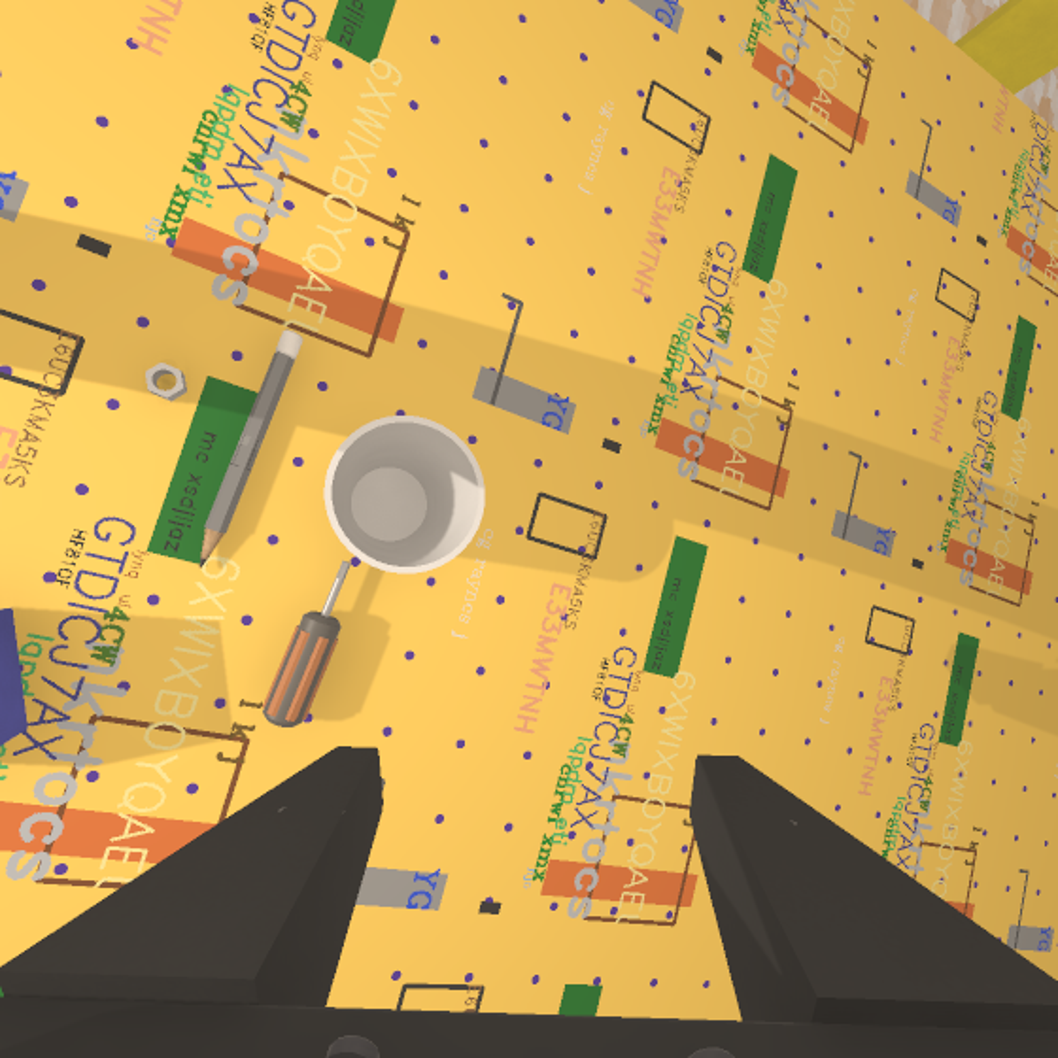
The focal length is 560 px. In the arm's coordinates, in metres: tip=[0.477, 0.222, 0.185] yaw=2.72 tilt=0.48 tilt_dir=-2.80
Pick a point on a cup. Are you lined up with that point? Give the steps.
Cup: at (405, 494)
Where the gripper would land: (394, 610)
Offset right in the image ≈ 0.005 m
Offset up in the image ≈ 0.069 m
Image right, in the arm's axes = (cos(yaw), sin(yaw)) = (cos(2.72), sin(2.72)) = (-0.912, 0.409)
Image up, in the arm's axes = (-sin(yaw), cos(yaw)) = (-0.409, -0.912)
Move = offset right × image right + offset up × image up = 0.005 × (-0.912, 0.409) + 0.069 × (-0.409, -0.912) = (-0.033, -0.061) m
New position = tip + move = (0.477, 0.222) + (-0.033, -0.061) = (0.444, 0.161) m
Length of the move = √((-0.033)² + (-0.061)²) = 0.069 m
Lined up (within 0.02 m)? 0.069 ≥ 0.02, so no
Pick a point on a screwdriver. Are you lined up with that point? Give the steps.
Screwdriver: at (305, 662)
Where the gripper would land: (394, 610)
Offset right in the image ≈ -0.048 m
Offset up in the image ≈ -0.024 m
Image right, in the arm's axes = (cos(yaw), sin(yaw)) = (cos(2.72), sin(2.72)) = (-0.912, 0.409)
Image up, in the arm's axes = (-sin(yaw), cos(yaw)) = (-0.409, -0.912)
Move = offset right × image right + offset up × image up = -0.048 × (-0.912, 0.409) + (-0.024) × (-0.409, -0.912) = (0.054, 0.002) m
New position = tip + move = (0.477, 0.222) + (0.054, 0.002) = (0.531, 0.224) m
Length of the move = √(0.054² + 0.002²) = 0.054 m
Lined up (within 0.02 m)? 0.054 ≥ 0.02, so no
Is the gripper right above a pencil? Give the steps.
Pencil: at (250, 443)
Where the gripper would land: (394, 610)
Offset right in the image ≈ -0.078 m
Offset up in the image ≈ 0.093 m
Image right, in the arm's axes = (cos(yaw), sin(yaw)) = (cos(2.72), sin(2.72)) = (-0.912, 0.409)
Image up, in the arm's axes = (-sin(yaw), cos(yaw)) = (-0.409, -0.912)
Move = offset right × image right + offset up × image up = -0.078 × (-0.912, 0.409) + 0.093 × (-0.409, -0.912) = (0.033, -0.117) m
New position = tip + move = (0.477, 0.222) + (0.033, -0.117) = (0.510, 0.105) m
Length of the move = √(0.033² + (-0.117)²) = 0.122 m
Lined up (within 0.02 m)? 0.122 ≥ 0.02, so no
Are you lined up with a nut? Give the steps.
Nut: at (157, 375)
Where the gripper would land: (394, 610)
Offset right in the image ≈ -0.123 m
Offset up in the image ≈ 0.127 m
Image right, in the arm's axes = (cos(yaw), sin(yaw)) = (cos(2.72), sin(2.72)) = (-0.912, 0.409)
Image up, in the arm's axes = (-sin(yaw), cos(yaw)) = (-0.409, -0.912)
Move = offset right × image right + offset up × image up = -0.123 × (-0.912, 0.409) + 0.127 × (-0.409, -0.912) = (0.060, -0.166) m
New position = tip + move = (0.477, 0.222) + (0.060, -0.166) = (0.537, 0.056) m
Length of the move = √(0.060² + (-0.166)²) = 0.177 m
Lined up (within 0.02 m)? 0.177 ≥ 0.02, so no
